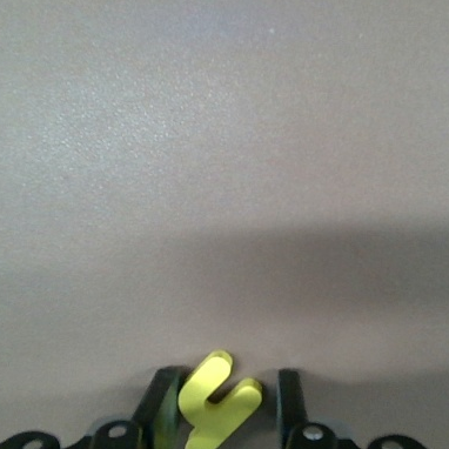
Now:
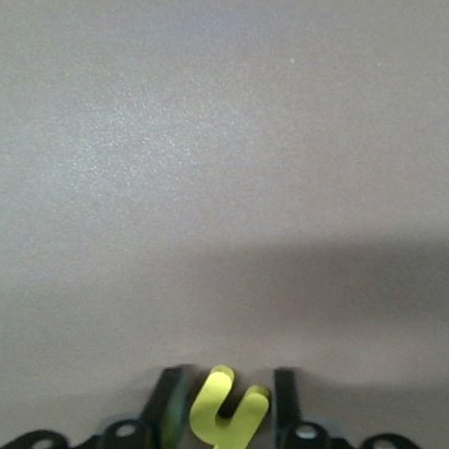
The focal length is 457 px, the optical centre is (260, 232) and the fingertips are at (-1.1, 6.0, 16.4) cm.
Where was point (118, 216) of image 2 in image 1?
[90, 191]
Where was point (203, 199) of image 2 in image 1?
[180, 174]
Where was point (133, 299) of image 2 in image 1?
[108, 276]
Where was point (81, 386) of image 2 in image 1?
[65, 378]
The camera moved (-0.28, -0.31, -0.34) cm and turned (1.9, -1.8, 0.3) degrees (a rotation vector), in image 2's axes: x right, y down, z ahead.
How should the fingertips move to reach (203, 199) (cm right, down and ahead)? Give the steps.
Match in image 1: (180, 174)
Lens distortion: small
Without the rotation = (180, 174) rotated by (-1.9, 1.8, -0.3) degrees = (195, 190)
Shift in y = 190 - 199 = -9 px, too small to triangulate
Depth ≈ 16.0 cm
Right of the camera = (x - centre x) × depth / focal length = (203 - 260) × 16.0 / 457 = -2.0 cm
Down from the camera = (y - centre y) × depth / focal length = (199 - 232) × 16.0 / 457 = -1.2 cm
From the fingertips = (right, down, depth) - fingertips = (-2.0, -1.2, 16.0) - (-1.1, 6.0, 16.4) = (-0.9, -7.2, -0.4) cm
Between the fingers? no
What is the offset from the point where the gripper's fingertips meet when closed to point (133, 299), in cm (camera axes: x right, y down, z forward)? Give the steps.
Match in image 1: (108, 276)
Lens distortion: small
Without the rotation = (108, 276) rotated by (-1.9, 1.8, -0.3) degrees = (124, 292)
Shift in x = 124 - 133 = -9 px, too small to triangulate
Depth ≈ 16.3 cm
Right of the camera = (x - centre x) × depth / focal length = (133 - 260) × 16.3 / 457 = -4.5 cm
Down from the camera = (y - centre y) × depth / focal length = (299 - 232) × 16.3 / 457 = 2.4 cm
From the fingertips = (right, down, depth) - fingertips = (-4.5, 2.4, 16.3) - (-1.1, 6.0, 16.4) = (-3.4, -3.6, -0.1) cm
Between the fingers? no
